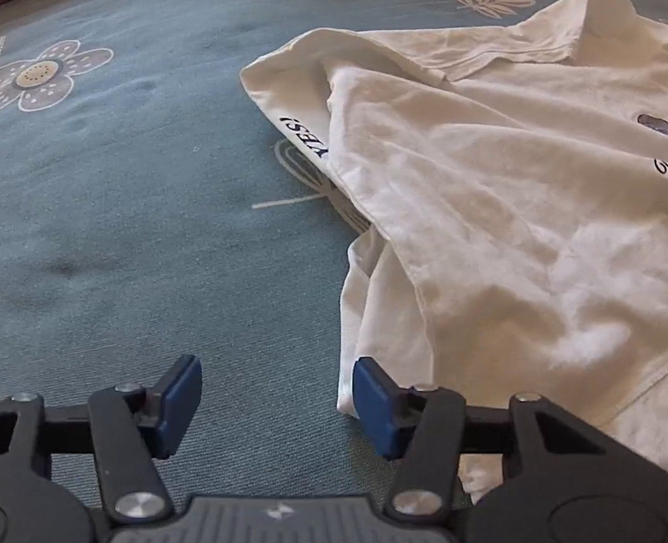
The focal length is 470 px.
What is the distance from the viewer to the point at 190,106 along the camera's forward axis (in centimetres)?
34.2

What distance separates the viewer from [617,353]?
20.2 centimetres

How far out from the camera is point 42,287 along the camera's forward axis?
0.24 m

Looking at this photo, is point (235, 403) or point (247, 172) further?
point (247, 172)

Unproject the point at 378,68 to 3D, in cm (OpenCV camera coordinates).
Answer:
(3.7, -15.3, 33.4)

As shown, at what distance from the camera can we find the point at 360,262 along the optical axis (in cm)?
23.1

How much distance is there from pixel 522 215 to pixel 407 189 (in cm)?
8.2

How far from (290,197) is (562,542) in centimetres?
24.8

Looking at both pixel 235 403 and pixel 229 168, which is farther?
pixel 229 168

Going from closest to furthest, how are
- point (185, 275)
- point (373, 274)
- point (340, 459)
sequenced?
point (340, 459) → point (373, 274) → point (185, 275)

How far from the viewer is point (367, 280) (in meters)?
0.23

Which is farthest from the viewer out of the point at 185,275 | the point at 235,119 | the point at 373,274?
the point at 235,119

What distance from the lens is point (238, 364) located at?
0.705 feet

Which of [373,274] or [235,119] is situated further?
[235,119]

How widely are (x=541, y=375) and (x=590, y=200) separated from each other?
0.14m

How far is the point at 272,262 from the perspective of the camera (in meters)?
0.25

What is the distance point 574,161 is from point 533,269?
101 mm

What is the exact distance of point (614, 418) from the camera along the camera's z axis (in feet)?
0.62

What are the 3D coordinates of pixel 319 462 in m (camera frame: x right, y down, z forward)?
(-0.005, 0.081, 0.189)

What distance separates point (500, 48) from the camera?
40.3 centimetres

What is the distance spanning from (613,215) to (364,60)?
8.22 inches

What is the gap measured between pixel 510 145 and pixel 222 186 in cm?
18.9

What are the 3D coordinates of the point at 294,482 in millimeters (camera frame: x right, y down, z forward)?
(-15, 89, 183)
